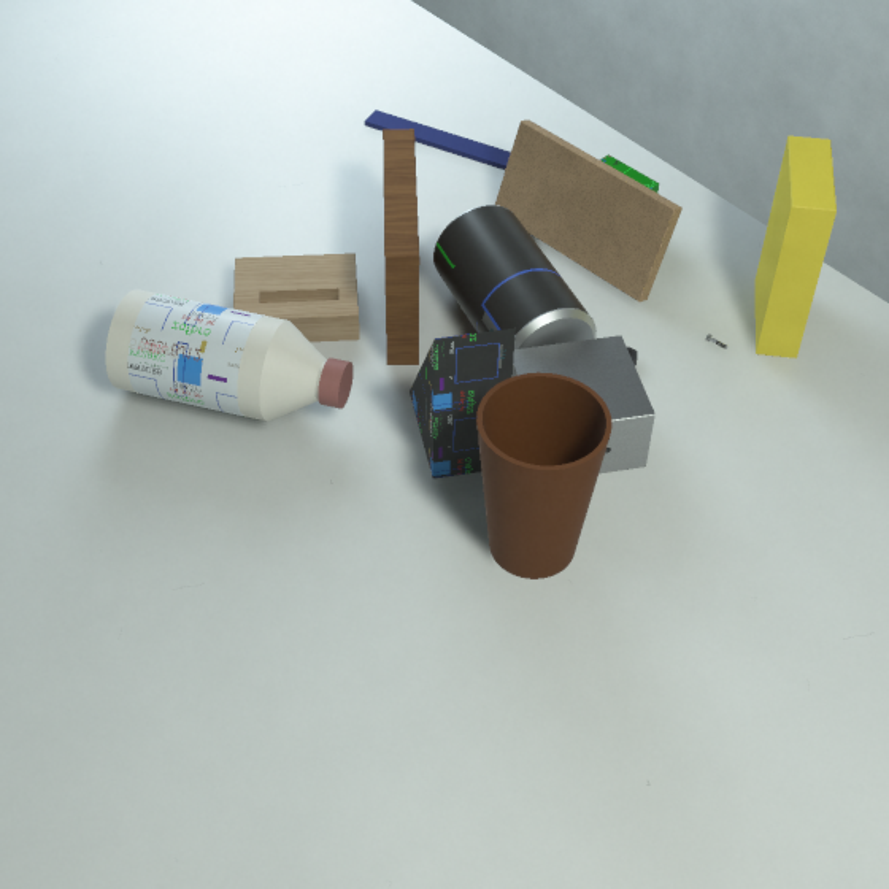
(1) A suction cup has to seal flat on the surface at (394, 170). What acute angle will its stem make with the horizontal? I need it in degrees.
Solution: 90°
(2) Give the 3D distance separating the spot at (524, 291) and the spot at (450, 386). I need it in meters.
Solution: 0.111 metres
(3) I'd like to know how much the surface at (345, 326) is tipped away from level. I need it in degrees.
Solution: 90°
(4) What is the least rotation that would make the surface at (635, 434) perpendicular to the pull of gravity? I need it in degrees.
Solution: 90°
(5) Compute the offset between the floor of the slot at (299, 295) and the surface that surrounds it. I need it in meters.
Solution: 0.007 metres
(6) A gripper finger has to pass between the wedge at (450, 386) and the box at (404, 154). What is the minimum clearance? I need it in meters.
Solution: 0.023 metres
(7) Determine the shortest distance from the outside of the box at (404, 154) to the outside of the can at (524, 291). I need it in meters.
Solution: 0.011 metres
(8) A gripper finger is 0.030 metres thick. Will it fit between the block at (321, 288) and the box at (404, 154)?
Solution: no
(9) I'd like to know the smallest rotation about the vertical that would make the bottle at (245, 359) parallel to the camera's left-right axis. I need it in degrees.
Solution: 16°
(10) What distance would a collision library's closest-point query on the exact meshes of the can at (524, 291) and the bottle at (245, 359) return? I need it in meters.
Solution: 0.090 metres
